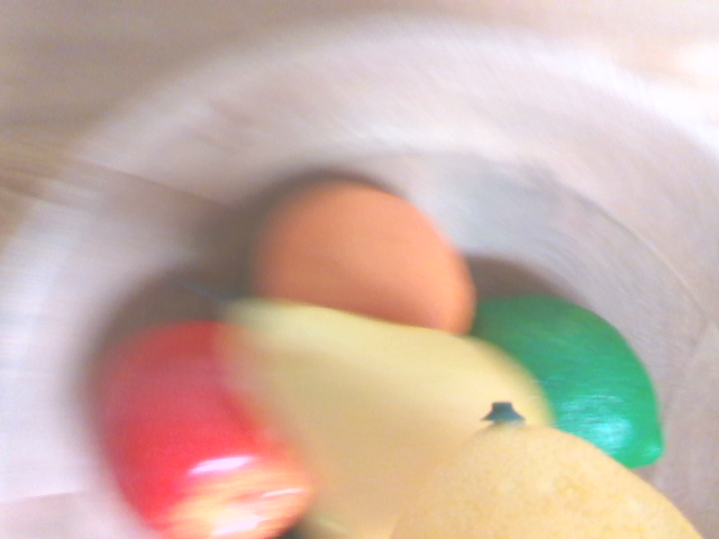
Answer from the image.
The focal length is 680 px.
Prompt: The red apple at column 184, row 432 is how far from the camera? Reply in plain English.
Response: The depth is 203 millimeters.

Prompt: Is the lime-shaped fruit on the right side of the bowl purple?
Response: No, the lime-shaped fruit is green.

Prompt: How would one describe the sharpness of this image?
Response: Blurry, apparently from motion

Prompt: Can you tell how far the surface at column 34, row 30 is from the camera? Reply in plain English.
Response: Approximately 196 millimeters.

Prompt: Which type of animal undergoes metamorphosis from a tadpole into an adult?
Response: A frog or toad

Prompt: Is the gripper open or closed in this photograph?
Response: The gripper cannot be seen clearly enough in this photograph to determine whether it is open or closed.

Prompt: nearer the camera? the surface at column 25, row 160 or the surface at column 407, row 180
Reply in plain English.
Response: Looks like the surface at column 25, row 160.

